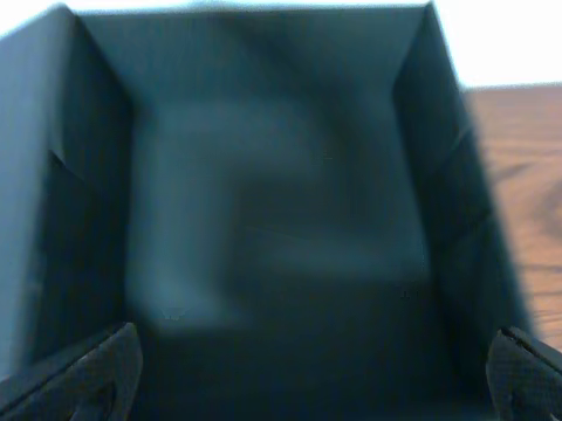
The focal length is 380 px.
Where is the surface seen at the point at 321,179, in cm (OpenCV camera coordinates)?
(2.7, -2.0, 24.5)

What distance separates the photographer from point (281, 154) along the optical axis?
25.2cm

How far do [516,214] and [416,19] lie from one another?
140mm

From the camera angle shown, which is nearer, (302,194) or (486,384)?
(486,384)

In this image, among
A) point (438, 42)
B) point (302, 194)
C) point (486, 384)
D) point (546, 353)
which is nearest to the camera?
point (546, 353)

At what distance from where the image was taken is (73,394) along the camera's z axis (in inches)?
2.92

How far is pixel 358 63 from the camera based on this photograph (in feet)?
0.800

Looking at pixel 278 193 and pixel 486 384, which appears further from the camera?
pixel 278 193

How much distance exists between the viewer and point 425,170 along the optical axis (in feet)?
0.732

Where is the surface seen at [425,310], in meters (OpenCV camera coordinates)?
(0.084, 0.058, 0.214)

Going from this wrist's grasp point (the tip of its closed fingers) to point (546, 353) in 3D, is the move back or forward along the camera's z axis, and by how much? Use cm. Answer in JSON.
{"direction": "back", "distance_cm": 2.4}

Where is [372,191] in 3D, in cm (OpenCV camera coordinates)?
(5.9, -1.2, 24.1)

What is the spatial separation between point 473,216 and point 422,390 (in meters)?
0.098

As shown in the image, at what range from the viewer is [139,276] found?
0.224 meters

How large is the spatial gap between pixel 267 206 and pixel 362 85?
10.8 cm

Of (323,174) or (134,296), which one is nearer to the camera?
(134,296)

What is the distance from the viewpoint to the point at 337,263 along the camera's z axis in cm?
22.2

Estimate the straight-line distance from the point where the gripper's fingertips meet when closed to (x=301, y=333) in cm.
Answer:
12.1

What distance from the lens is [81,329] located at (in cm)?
18.4

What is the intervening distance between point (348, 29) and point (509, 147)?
142 mm

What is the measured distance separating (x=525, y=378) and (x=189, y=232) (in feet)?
0.627

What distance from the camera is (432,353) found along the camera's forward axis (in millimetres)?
206

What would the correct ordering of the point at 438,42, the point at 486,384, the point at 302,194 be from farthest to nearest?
1. the point at 302,194
2. the point at 438,42
3. the point at 486,384

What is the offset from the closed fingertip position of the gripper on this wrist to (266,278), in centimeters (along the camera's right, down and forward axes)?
(-1.5, 0.6, 12.7)

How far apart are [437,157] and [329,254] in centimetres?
8.3

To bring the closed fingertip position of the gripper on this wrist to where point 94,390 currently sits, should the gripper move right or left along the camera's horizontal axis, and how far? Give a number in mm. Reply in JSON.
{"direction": "left", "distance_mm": 45}

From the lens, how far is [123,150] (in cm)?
24.2
